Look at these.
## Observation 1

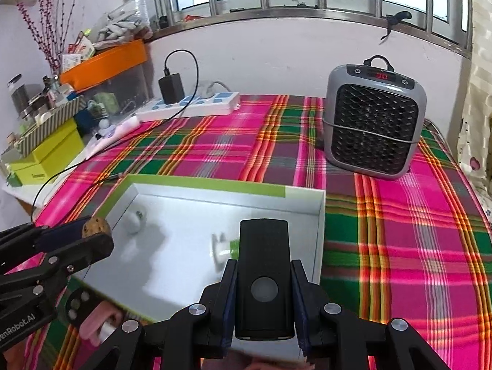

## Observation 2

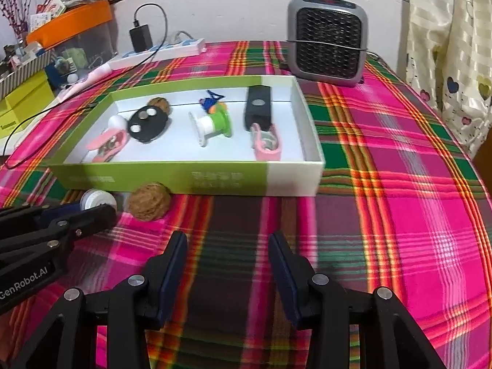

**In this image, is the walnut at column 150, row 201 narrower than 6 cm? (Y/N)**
Y.

